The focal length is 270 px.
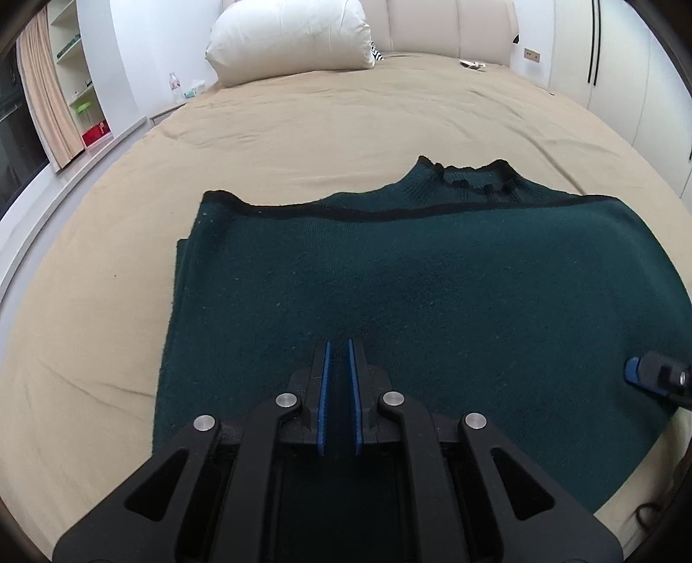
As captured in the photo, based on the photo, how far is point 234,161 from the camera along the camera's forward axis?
0.903 ft

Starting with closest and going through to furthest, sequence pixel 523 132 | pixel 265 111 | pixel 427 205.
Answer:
1. pixel 427 205
2. pixel 523 132
3. pixel 265 111

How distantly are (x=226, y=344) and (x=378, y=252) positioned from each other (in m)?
0.10

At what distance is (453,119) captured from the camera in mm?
340

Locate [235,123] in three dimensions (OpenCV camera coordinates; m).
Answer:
(-0.176, -0.271, 0.384)

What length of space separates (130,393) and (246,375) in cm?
8.6

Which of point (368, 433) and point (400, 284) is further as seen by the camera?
point (400, 284)

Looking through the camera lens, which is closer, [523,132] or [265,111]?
[523,132]

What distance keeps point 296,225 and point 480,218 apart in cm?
13.1

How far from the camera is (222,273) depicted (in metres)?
0.15

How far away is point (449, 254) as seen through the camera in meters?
0.15

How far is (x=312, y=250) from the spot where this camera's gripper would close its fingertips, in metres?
0.06

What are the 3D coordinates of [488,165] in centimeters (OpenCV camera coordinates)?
(15.4, -11.7, 22.4)

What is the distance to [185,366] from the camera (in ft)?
0.38

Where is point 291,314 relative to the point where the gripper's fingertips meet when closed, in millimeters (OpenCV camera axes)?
(-23, -17, 5)

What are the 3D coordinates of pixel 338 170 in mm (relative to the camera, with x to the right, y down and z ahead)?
(1, -102, 237)

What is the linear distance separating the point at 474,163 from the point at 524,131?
0.768 ft

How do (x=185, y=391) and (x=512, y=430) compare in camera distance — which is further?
(x=185, y=391)

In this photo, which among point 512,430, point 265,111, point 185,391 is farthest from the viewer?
point 265,111

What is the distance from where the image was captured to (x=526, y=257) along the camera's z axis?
0.14 metres

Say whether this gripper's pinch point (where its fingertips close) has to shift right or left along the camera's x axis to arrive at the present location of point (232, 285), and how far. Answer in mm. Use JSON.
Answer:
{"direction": "left", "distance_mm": 61}

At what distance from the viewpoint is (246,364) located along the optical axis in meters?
0.12

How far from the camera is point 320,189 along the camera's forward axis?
0.716 feet

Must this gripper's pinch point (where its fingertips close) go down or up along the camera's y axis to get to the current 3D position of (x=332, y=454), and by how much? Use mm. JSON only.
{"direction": "down", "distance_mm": 34}

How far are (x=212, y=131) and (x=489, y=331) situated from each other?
1.573 ft

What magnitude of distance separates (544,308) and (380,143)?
0.24 meters

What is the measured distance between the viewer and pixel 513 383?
3.74 inches
